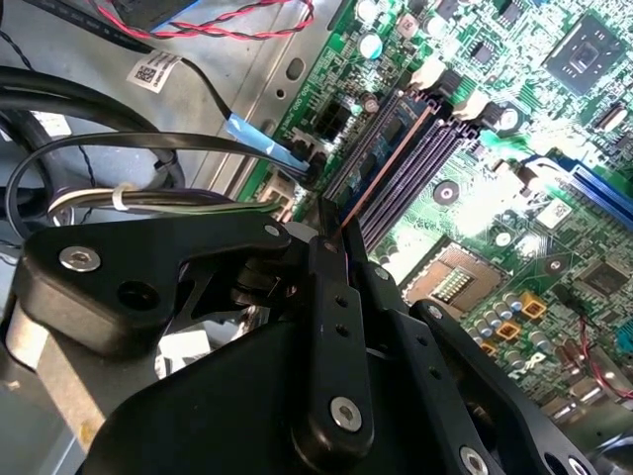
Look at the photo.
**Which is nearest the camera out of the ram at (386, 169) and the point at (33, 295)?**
point at (33, 295)

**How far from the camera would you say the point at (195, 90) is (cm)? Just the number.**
16.9

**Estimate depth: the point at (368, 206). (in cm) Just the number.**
17.6

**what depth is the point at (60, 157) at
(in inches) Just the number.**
6.3

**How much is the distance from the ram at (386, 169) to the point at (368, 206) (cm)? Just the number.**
1.8

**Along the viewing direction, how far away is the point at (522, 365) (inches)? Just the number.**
8.9

